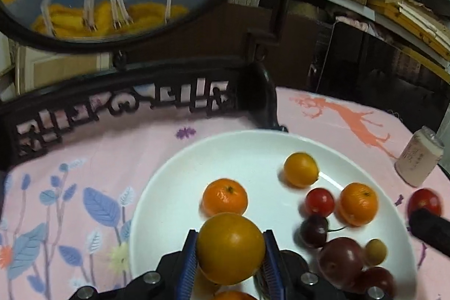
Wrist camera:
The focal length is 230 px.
Should the operator aim the camera further right or left to frame the dark carved wooden stand at (126,102) in the middle?
left
To grab the dark carved wooden stand at (126,102), should the gripper move toward the left or right side of the image?
left
